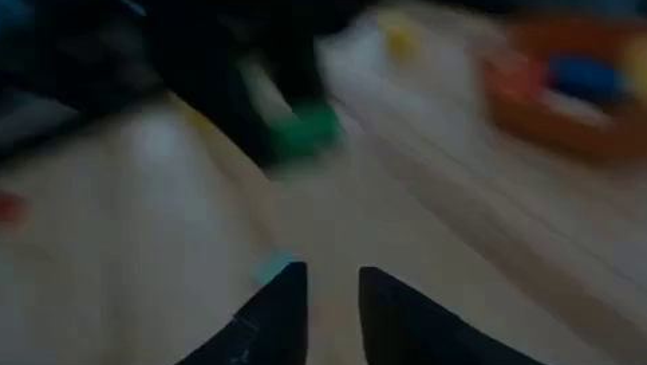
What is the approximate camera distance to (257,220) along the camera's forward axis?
1.189 ft

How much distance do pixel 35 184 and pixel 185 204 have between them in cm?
25.0

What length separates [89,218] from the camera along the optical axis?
425 millimetres

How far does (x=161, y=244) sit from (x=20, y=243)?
0.17 metres

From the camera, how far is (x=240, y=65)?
20.5 cm

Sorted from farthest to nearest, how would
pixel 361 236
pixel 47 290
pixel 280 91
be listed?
pixel 47 290, pixel 361 236, pixel 280 91

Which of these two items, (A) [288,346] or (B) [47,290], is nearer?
(A) [288,346]

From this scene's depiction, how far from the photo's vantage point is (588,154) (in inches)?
12.67

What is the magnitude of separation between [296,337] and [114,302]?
0.961 feet

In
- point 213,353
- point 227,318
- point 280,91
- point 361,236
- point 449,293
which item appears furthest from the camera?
point 361,236

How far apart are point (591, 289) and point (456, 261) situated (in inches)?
2.94

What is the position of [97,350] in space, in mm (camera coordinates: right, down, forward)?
(-159, 118, 289)

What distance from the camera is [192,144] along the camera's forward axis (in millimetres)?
496

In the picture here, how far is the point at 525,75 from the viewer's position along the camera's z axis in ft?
1.30

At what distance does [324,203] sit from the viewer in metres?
0.36

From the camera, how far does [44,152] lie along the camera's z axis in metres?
0.58

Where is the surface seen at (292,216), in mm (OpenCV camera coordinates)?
(-26, 28, 357)

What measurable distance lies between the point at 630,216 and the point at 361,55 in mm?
380

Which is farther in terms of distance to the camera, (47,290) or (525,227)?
(47,290)

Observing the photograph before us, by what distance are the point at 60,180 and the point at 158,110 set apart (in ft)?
0.53

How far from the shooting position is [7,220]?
0.46 metres

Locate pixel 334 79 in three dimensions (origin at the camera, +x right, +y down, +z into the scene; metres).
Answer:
(0.012, -0.125, 0.543)
